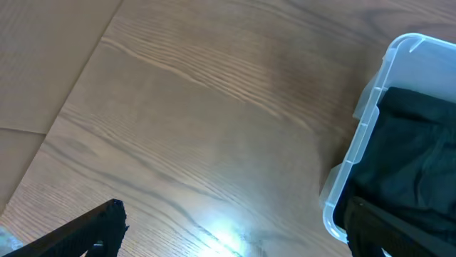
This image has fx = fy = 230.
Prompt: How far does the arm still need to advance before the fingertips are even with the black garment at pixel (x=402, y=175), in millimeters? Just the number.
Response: 203

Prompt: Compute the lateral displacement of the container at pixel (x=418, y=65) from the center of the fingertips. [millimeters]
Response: right by 279

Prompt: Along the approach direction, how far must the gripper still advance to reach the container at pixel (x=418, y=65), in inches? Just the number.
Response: 10.8

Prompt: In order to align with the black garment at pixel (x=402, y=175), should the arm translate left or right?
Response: right

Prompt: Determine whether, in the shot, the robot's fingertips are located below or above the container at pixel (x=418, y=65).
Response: below

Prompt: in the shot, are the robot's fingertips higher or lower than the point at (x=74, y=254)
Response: higher

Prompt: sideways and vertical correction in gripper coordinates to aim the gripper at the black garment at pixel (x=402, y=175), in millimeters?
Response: right by 256; down by 139

